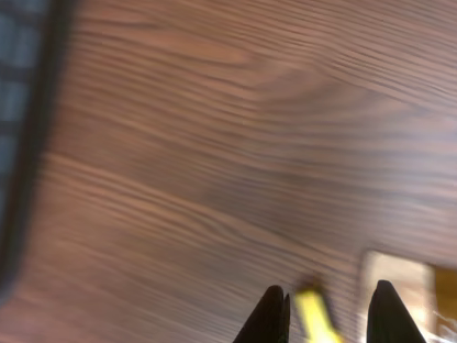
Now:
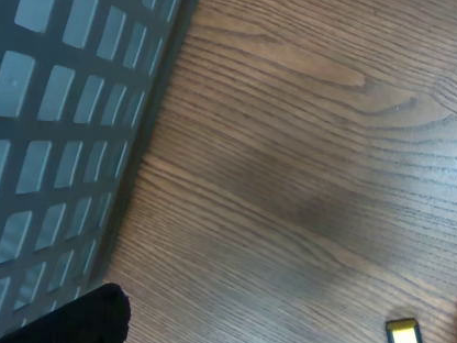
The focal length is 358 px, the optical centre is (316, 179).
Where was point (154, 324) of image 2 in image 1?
[71, 322]
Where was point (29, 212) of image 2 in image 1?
out of view
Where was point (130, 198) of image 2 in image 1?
[34, 197]
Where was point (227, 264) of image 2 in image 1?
[137, 252]
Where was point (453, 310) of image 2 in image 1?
[358, 271]
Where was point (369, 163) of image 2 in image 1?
[262, 137]
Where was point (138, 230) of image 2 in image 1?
[47, 228]
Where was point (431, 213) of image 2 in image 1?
[327, 180]
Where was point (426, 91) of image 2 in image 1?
[308, 62]
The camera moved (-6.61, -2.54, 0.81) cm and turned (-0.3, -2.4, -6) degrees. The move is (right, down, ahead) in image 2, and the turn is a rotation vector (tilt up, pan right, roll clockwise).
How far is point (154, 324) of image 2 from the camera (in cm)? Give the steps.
Match in image 1: (71, 322)
Lens distortion: small
Without the rotation = (71, 322) rotated by (0.3, 2.4, 6) degrees = (80, 291)
Disparity in x = 80 - 154 = -74 px
Pixels from centre = 80 - 316 = -236 px
Depth = (focal length * move right - pixels from centre * move ahead) / disparity = (358 * (-6.61) - (-236) * 0.81) / (-74) = (-2366.38 - (-191.16)) / (-74) = -2175.22 / (-74) = 29.4 cm
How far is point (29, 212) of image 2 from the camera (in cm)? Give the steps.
Match in image 1: out of view, so can't triangulate
Depth by eye: about 17.4 cm
